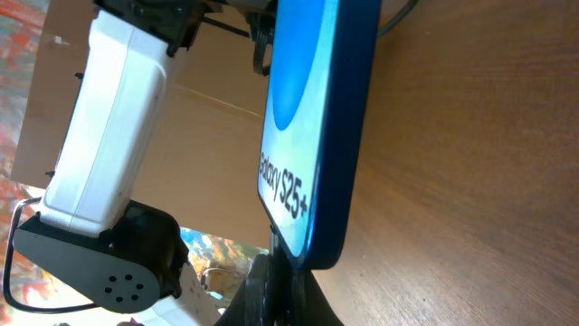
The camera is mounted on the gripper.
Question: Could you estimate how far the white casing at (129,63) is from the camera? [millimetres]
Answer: The camera is 220 mm from the white casing at (129,63).

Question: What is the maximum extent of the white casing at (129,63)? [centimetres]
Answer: 17.7 cm, roughly.

